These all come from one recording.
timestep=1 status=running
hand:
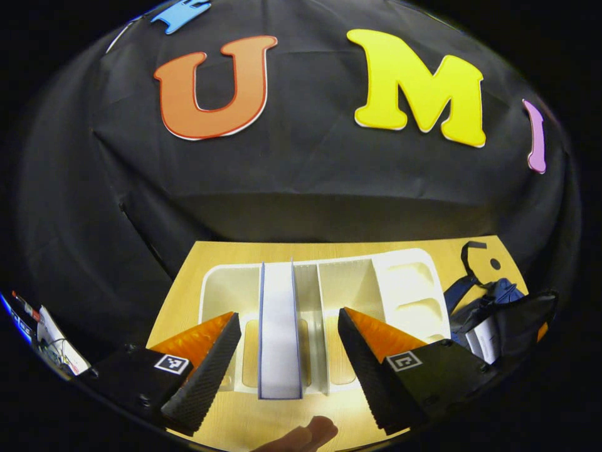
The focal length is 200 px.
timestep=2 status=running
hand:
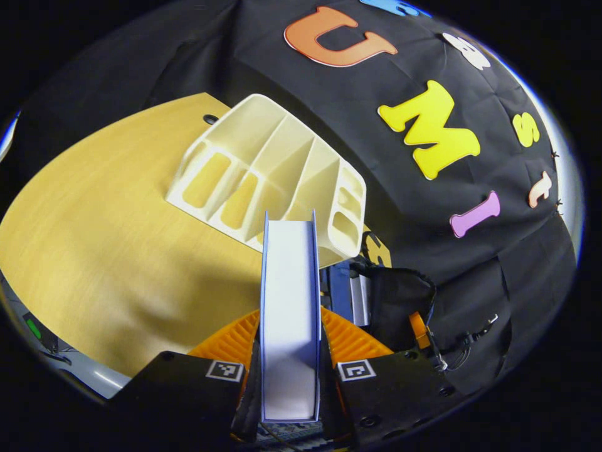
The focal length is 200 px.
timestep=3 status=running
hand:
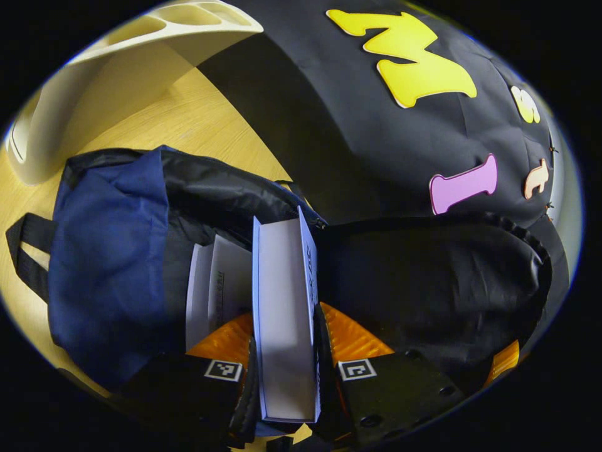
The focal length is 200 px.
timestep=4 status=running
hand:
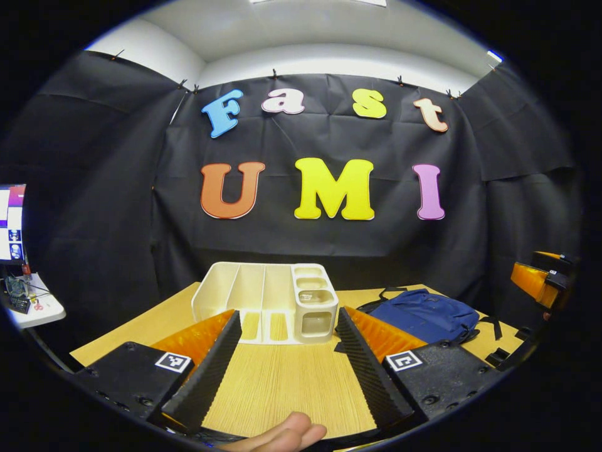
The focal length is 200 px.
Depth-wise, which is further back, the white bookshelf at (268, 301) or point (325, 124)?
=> Point (325, 124)
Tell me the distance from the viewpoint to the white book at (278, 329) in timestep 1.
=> ~135 millimeters
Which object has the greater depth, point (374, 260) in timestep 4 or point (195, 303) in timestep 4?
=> Point (374, 260) in timestep 4
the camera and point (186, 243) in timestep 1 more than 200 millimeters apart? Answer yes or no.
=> Yes
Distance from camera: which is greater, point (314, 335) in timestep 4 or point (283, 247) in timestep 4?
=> Point (283, 247) in timestep 4
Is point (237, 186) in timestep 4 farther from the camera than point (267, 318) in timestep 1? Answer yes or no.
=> Yes
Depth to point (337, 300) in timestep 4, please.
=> ~400 millimeters
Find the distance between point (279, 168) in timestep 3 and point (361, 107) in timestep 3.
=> ~255 millimeters
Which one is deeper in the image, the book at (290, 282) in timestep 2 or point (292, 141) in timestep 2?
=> Point (292, 141) in timestep 2
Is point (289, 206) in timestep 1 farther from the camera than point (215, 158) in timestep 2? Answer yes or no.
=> Yes
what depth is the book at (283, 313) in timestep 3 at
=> ~108 millimeters
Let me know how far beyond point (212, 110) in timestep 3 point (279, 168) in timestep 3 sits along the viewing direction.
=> ~187 millimeters
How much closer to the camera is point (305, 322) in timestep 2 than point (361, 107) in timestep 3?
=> 229 millimeters
